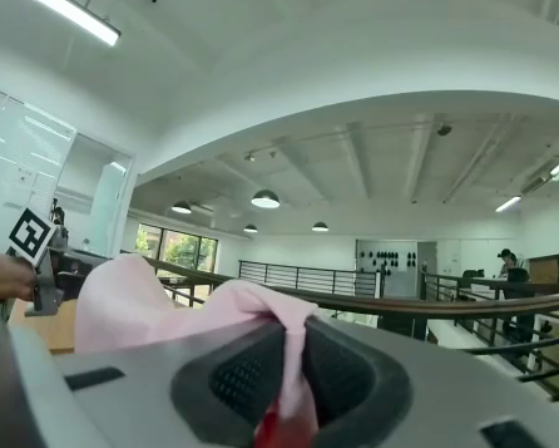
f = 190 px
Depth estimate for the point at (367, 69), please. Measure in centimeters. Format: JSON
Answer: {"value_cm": 111.8}
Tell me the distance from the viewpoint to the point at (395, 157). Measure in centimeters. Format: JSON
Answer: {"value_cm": 409.0}
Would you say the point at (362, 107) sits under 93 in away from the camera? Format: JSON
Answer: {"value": true}
